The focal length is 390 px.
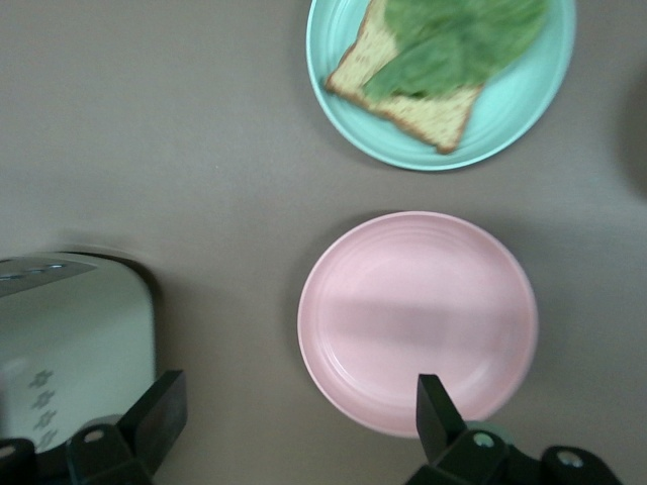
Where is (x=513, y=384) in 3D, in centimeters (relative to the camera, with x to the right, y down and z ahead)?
(16.2, 12.0, 33.8)

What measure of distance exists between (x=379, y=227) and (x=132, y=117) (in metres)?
0.24

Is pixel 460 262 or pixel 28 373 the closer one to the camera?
pixel 28 373

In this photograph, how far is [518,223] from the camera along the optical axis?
13.20 inches

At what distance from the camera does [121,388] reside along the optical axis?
310 millimetres

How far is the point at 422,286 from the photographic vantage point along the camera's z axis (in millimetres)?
349

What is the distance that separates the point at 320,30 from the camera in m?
0.31

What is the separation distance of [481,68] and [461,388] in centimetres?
27.0

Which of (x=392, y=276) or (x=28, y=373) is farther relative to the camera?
(x=392, y=276)

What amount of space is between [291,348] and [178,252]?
13.9 cm

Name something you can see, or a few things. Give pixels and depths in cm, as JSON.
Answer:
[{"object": "toaster", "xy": [66, 332], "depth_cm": 25.5}]

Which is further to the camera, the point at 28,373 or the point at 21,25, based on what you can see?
the point at 21,25

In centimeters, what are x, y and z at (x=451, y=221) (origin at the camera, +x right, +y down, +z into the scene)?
(10.3, -2.1, 32.4)

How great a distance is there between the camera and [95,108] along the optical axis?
1.151 feet

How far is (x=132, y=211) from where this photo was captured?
0.36m

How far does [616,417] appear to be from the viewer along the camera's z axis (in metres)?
0.35

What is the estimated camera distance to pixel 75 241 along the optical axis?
1.216ft

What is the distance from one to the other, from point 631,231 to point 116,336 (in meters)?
0.43
